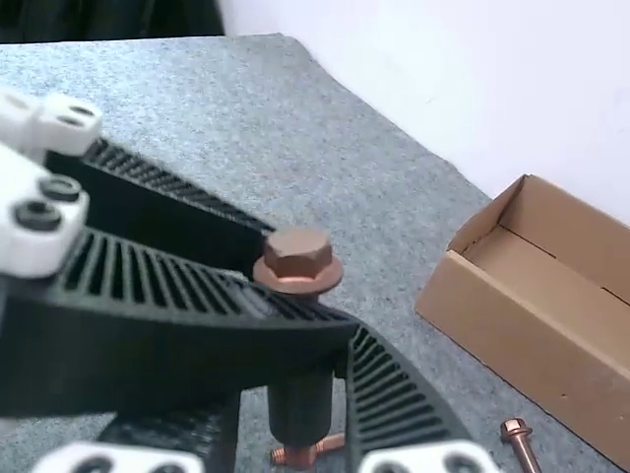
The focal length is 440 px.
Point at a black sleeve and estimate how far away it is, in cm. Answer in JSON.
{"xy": [298, 399], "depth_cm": 12.7}
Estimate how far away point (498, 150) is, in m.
0.494
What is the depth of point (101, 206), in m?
0.107
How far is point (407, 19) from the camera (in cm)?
53.1
